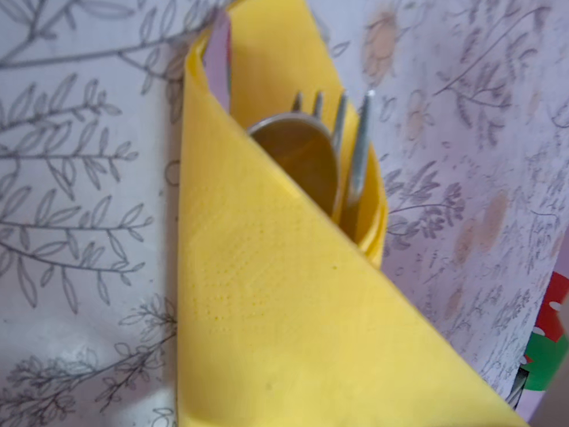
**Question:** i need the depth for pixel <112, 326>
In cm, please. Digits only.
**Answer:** 8.5

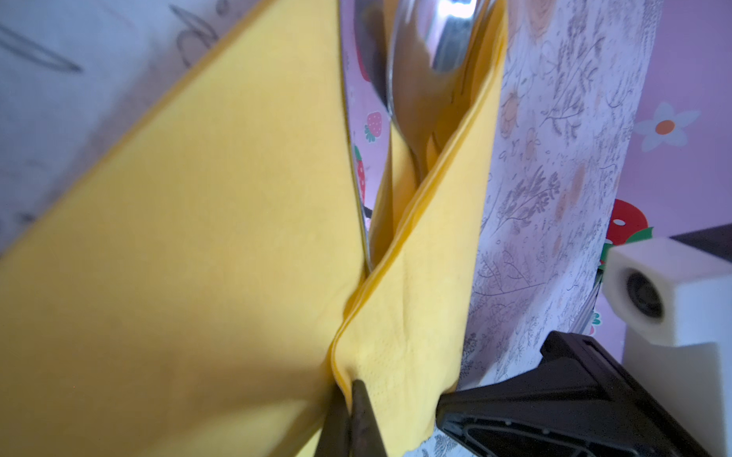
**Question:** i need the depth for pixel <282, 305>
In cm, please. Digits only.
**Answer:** 6.8

